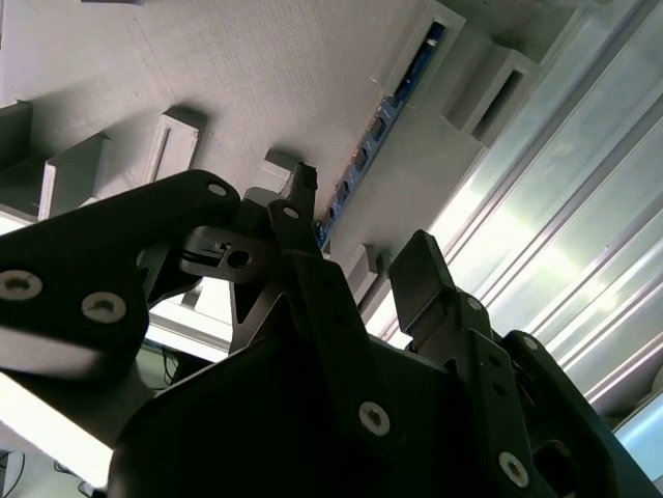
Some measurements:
(1) Now find how far the spot at pixel [292, 269] is from the spot at pixel [254, 132]. (Unit: metres)
Solution: About 0.12 m.
(2) Report the depth value at the spot at pixel [254, 132]. (Unit: metres)
Solution: It's roughly 0.19 m from the lens.
(3) Checking: how far is the spot at pixel [292, 269] from my camera right now? (Unit: metres)
Solution: Approximately 0.09 m.
